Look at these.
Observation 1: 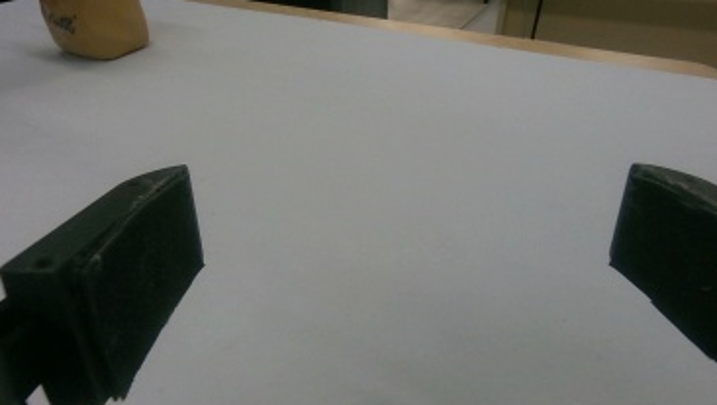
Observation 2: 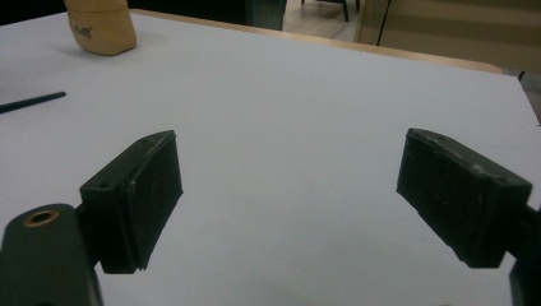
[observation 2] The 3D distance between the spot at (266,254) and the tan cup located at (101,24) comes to 0.38 m.
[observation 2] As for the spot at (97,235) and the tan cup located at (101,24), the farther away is the tan cup located at (101,24).
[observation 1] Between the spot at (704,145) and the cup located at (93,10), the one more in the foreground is the spot at (704,145).
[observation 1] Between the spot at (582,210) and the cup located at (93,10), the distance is 0.41 m.
